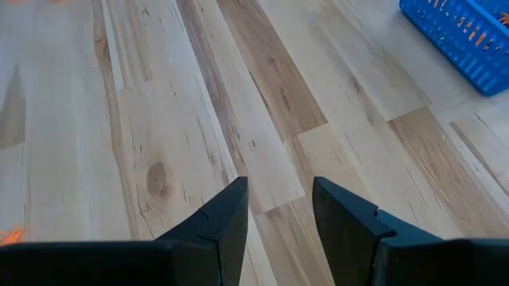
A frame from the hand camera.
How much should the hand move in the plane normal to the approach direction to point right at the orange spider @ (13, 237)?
Left: 8.3 inches / down: 3.6 inches.
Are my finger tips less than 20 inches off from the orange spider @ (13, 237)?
Yes.
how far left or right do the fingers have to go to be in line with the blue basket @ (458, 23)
Right: 5.9 inches.
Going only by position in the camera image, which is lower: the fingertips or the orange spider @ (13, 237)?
The orange spider @ (13, 237).
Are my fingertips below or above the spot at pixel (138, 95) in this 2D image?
Below.
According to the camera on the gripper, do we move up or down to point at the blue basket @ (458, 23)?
Up.
